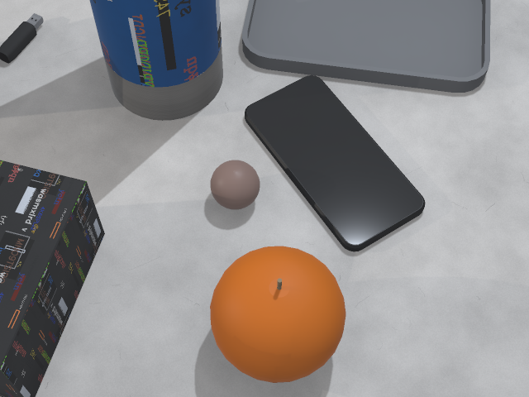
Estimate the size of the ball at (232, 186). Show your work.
Actual size ≈ 3.4 cm
Edges: (217, 202), (252, 167)
Size in the image = √((252 - 217)² + (202 - 167)²) = 49 px
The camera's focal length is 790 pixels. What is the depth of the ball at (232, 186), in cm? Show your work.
Distance = focal length · actual size / size in the image = 790 · 3.4 / 49 = 54.8 cm
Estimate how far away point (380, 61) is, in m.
0.625
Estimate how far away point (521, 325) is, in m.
0.518
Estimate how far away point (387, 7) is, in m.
0.655
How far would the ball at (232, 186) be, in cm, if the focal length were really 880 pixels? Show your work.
Distance = focal length · actual size / size in the image = 880 · 3.4 / 49 = 61.1 cm
